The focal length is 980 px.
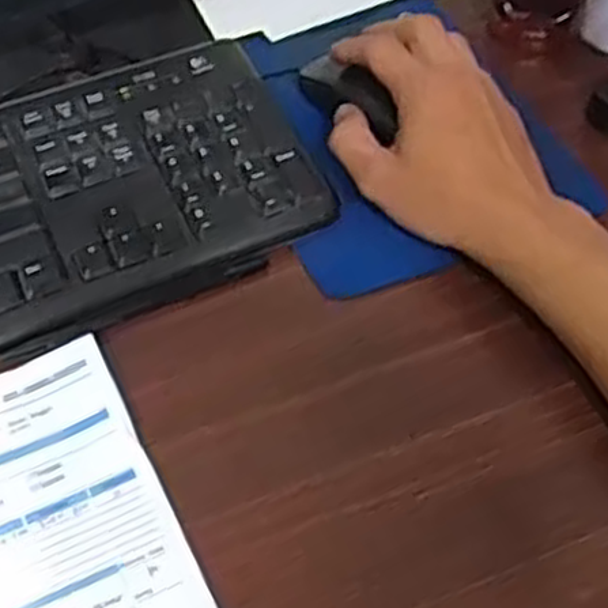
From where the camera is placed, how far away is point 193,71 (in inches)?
22.84

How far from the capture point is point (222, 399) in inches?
18.51

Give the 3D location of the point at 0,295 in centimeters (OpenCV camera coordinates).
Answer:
(-15.3, -0.4, 48.4)

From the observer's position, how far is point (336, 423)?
468 mm

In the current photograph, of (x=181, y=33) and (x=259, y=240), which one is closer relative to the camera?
(x=259, y=240)

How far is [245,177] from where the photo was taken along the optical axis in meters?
0.535

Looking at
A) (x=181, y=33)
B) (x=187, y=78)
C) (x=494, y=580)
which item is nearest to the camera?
(x=494, y=580)

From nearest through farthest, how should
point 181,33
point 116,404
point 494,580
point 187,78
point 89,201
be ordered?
point 494,580, point 116,404, point 89,201, point 187,78, point 181,33

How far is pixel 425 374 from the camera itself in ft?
1.592

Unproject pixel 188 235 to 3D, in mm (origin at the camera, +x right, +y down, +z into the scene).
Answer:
(-61, -36, 512)

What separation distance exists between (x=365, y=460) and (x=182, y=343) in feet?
0.349

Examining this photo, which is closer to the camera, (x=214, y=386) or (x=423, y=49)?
(x=214, y=386)

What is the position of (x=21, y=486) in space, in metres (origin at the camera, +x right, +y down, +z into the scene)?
(-0.129, 0.082, 0.442)

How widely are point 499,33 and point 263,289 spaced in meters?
0.261

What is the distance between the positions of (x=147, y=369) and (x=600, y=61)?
14.15 inches

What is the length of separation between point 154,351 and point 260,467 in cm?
8.1

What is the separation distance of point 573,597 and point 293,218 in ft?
0.746

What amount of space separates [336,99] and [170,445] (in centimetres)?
24.2

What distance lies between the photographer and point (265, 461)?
450 mm

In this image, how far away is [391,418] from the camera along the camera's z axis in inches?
18.65

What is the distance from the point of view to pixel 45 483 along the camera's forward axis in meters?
0.445

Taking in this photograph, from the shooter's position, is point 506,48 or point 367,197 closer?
point 367,197

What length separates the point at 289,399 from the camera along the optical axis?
47.3cm
